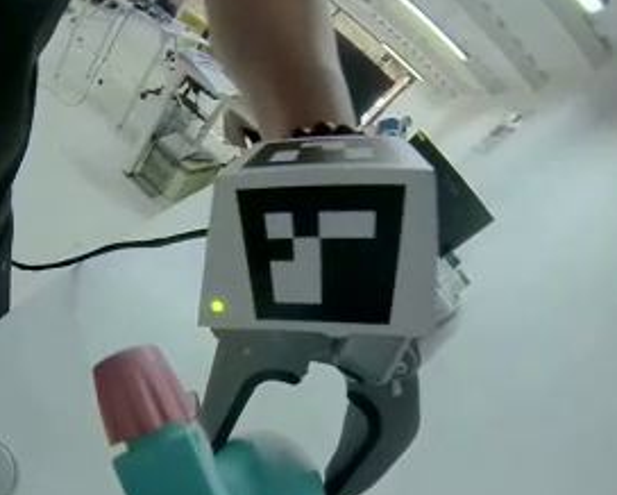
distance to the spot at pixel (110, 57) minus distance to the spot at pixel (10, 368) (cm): 234.6
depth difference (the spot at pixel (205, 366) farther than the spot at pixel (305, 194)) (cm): 28.6
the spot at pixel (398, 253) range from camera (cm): 10.8
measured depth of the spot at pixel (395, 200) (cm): 10.3
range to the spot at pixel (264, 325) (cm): 12.0
